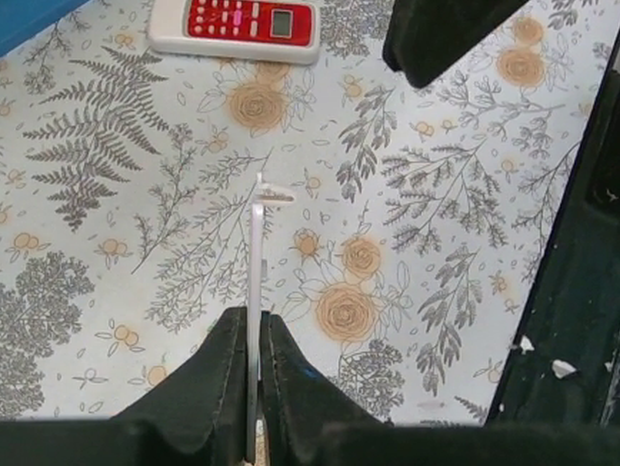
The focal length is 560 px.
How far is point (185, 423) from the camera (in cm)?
7.6
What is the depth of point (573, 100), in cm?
44.5
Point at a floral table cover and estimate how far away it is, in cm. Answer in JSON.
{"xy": [32, 250], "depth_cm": 37.6}
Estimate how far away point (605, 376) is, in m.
0.366
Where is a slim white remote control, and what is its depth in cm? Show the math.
Location: (190, 23)
Edge pixels: (151, 20), (319, 34)
Span in the image = sqrt((319 - 151)^2 + (34 - 20)^2) = 169 px
Actual span: about 13.1 cm
Distance from the camera = focal length * actual span / span in the image = 560 * 13.1 / 169 = 43.4 cm
